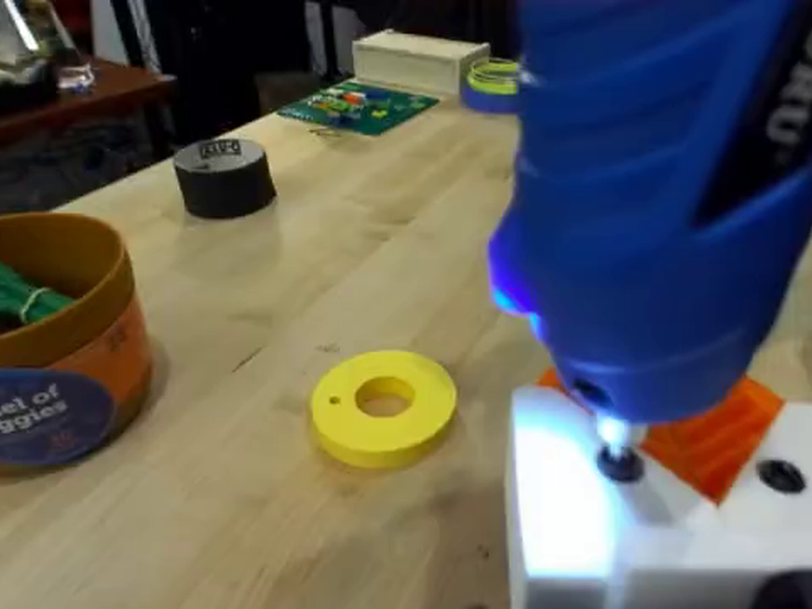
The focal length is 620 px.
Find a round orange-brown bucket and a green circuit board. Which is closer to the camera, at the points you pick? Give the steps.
Round orange-brown bucket: pixel (46, 381), depth: about 31.0 cm
Green circuit board: pixel (389, 109), depth: about 84.5 cm
Comparison: 31.0 < 84.5
Closer to the camera: round orange-brown bucket
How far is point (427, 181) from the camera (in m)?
0.672
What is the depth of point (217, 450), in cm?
36.2
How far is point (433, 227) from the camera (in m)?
0.587
